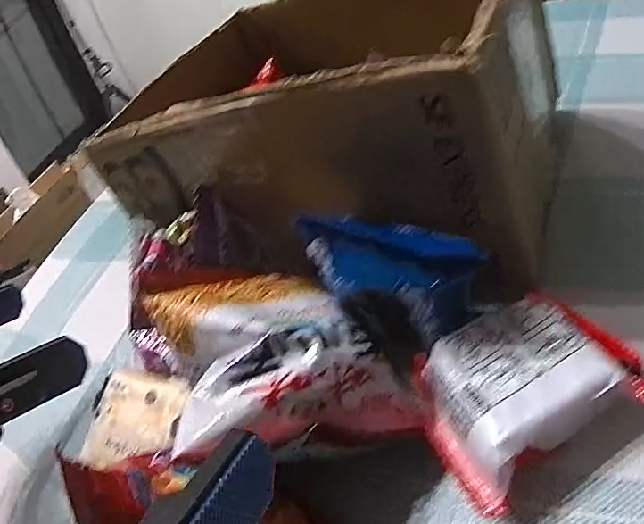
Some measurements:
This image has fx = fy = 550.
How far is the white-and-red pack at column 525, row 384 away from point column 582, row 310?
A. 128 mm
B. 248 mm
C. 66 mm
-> C. 66 mm
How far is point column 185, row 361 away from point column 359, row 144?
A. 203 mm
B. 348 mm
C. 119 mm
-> C. 119 mm
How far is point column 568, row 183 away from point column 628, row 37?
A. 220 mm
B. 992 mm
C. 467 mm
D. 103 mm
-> A. 220 mm
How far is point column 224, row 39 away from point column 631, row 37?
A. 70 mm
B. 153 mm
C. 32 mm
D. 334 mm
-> D. 334 mm
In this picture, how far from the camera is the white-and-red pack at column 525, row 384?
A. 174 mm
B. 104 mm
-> A. 174 mm
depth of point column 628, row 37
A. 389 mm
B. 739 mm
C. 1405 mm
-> A. 389 mm
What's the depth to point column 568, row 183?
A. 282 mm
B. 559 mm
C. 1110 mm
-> A. 282 mm
